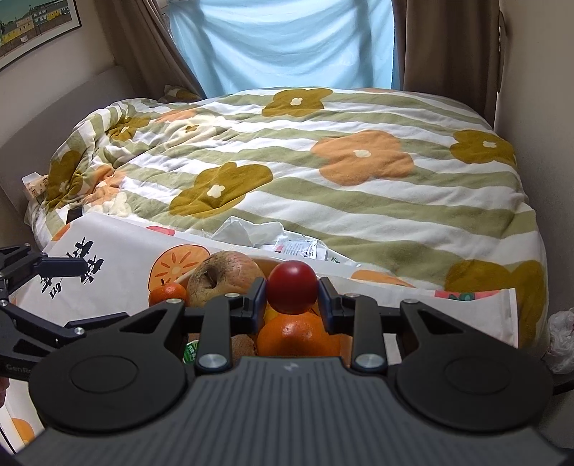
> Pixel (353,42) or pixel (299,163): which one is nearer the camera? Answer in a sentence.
Pixel (299,163) is closer.
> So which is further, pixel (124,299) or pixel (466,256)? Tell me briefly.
Pixel (466,256).
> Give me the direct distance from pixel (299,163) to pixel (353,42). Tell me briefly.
Best guess: 91.3 cm.
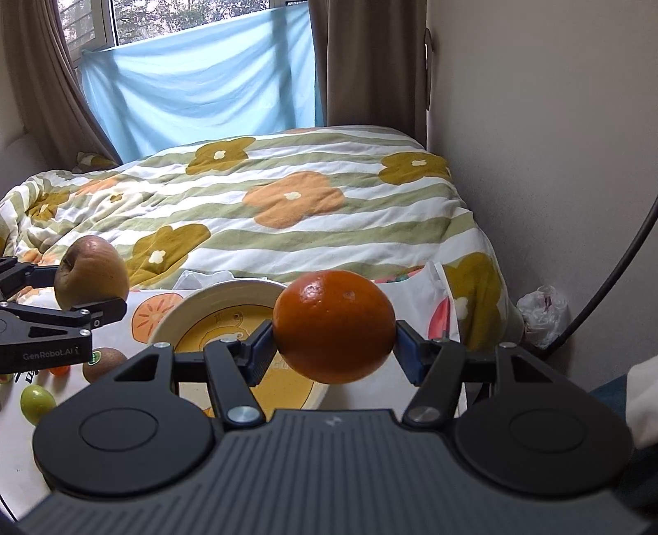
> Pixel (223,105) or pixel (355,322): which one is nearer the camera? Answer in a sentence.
Pixel (355,322) is closer.
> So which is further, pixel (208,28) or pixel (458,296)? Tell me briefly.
Pixel (208,28).
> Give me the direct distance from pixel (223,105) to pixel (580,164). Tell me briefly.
Best guess: 151.8 cm.
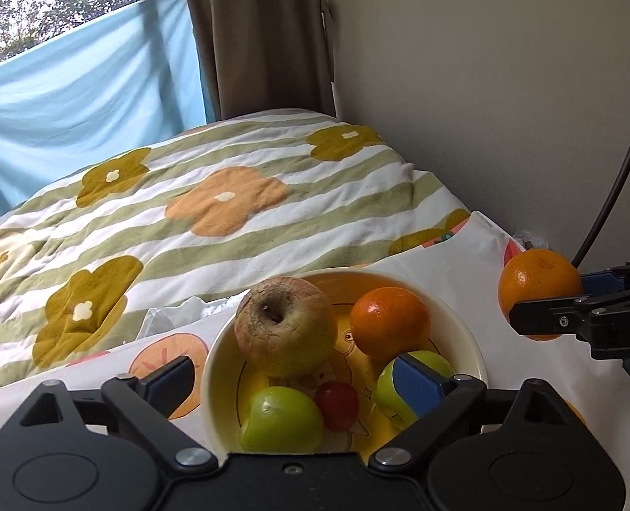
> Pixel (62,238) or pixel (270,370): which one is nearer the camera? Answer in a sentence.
Pixel (270,370) is closer.
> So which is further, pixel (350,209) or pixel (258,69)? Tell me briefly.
Pixel (258,69).
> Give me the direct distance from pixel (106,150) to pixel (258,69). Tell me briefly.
Best guess: 73.1 cm.
